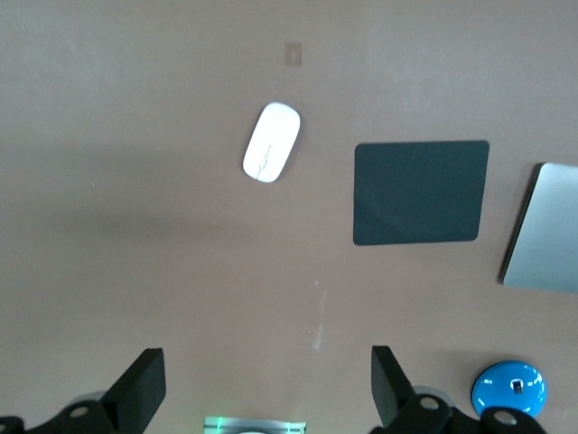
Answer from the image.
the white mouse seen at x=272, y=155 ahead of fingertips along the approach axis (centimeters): 35.8
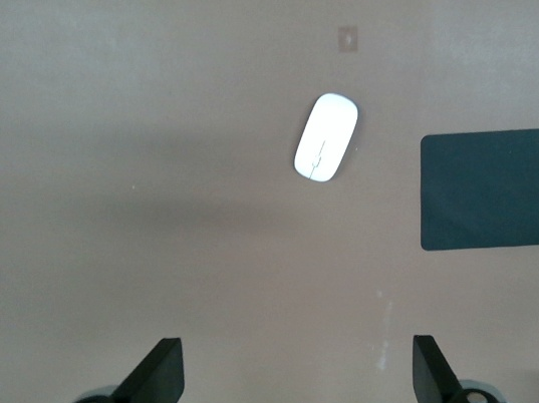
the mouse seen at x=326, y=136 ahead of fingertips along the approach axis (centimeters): 34.6
